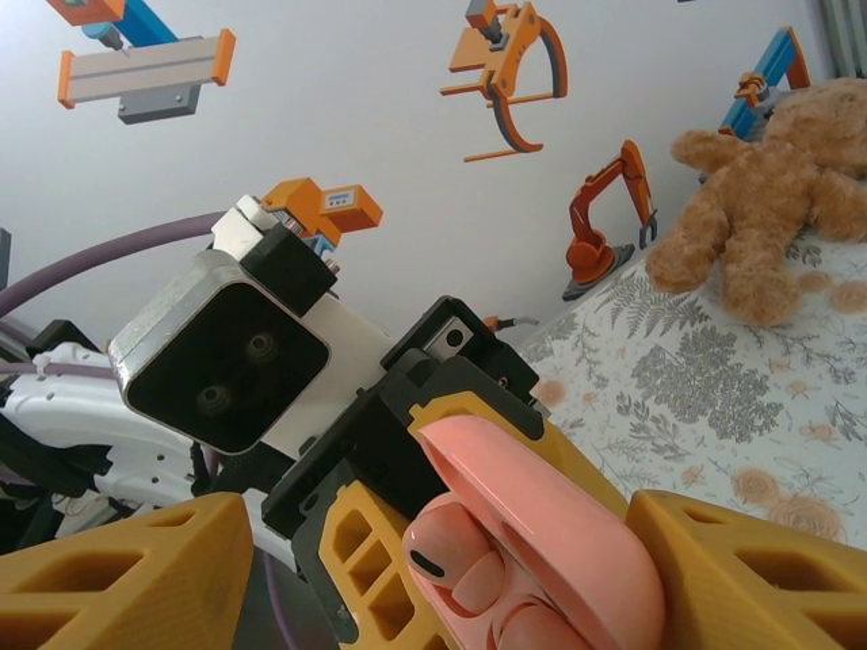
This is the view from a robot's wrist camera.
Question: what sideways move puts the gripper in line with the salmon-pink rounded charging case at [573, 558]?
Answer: 0.019 m to the right to line up with the salmon-pink rounded charging case at [573, 558].

